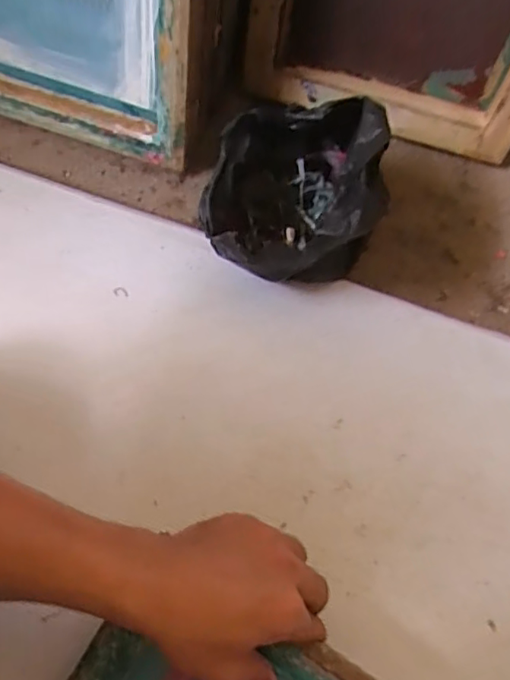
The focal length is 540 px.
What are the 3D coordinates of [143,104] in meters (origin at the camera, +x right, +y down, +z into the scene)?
(-0.117, -0.247, 0.559)

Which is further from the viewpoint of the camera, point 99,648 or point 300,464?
point 300,464

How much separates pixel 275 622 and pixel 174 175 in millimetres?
432

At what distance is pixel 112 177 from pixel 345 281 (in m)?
0.275

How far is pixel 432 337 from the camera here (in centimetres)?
49.9

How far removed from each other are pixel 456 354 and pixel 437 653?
9.44 inches

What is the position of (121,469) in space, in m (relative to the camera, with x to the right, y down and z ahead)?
(-0.109, 0.106, 0.446)

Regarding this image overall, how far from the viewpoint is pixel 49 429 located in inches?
17.87

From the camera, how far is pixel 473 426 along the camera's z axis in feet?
1.527

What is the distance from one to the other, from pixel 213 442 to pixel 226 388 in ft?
0.160

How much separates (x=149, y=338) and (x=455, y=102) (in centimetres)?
41.9

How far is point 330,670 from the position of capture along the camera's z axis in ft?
1.231

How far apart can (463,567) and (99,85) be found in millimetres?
566

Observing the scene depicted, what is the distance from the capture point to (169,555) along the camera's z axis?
0.335 metres

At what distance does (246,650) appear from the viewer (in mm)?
333

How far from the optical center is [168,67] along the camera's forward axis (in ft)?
1.585

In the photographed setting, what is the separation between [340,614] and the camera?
0.416 m

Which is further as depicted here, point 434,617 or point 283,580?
point 434,617

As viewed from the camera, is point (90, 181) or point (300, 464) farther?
point (90, 181)

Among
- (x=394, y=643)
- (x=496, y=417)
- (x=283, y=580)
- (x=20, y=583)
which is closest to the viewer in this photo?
(x=20, y=583)

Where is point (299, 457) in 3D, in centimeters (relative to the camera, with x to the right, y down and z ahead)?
(3.7, 9.8, 45.6)

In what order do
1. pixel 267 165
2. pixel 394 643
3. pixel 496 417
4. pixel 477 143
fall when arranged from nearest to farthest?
1. pixel 394 643
2. pixel 496 417
3. pixel 267 165
4. pixel 477 143

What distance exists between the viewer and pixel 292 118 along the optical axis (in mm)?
476
